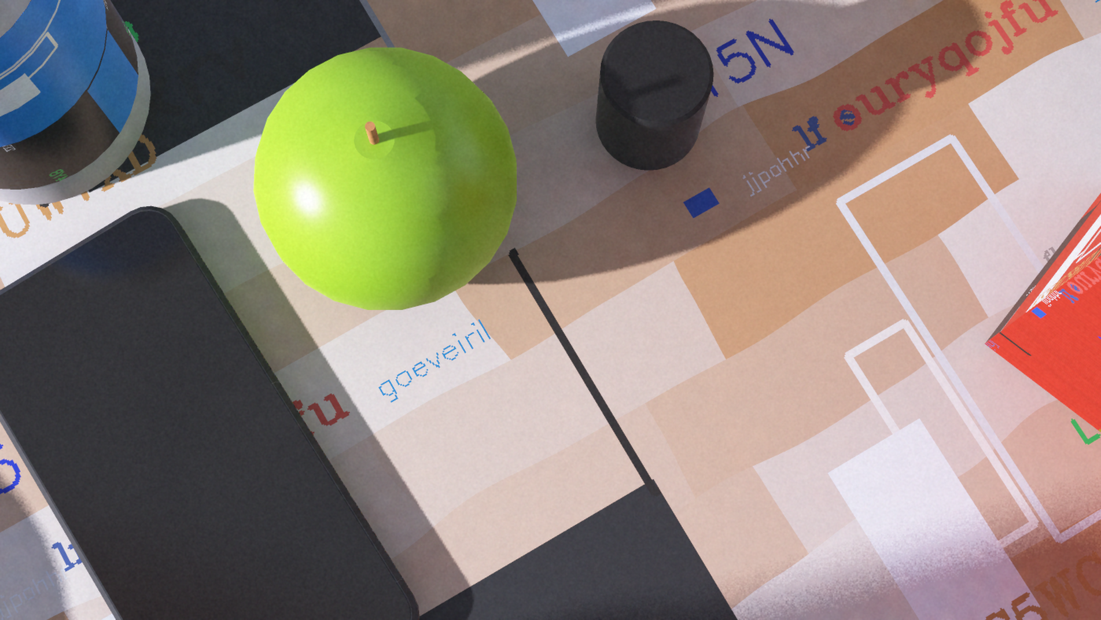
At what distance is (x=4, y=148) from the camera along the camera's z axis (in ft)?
1.365

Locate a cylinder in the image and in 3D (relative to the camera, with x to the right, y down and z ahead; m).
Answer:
(653, 94), at (0.028, -0.058, 0.429)

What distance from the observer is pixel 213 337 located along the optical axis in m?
0.445

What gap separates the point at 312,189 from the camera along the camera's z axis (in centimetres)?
40.0

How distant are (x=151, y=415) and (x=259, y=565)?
52mm

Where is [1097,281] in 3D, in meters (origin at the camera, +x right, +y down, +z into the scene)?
(0.128, -0.007, 0.371)

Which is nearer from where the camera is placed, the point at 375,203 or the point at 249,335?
the point at 375,203

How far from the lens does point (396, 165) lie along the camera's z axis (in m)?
0.397

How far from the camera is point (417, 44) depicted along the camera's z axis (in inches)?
18.67

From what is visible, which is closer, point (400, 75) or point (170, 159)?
point (400, 75)

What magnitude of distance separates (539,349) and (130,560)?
127 millimetres

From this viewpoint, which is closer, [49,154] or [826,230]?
[49,154]

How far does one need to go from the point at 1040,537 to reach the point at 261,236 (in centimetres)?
23.8

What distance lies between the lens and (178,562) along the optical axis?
0.431 metres

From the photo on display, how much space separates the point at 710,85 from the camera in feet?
1.412

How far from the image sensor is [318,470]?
1.433 ft

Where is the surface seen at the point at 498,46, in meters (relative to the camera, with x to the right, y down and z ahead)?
(-0.015, -0.079, 0.474)

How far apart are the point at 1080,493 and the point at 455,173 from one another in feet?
0.650
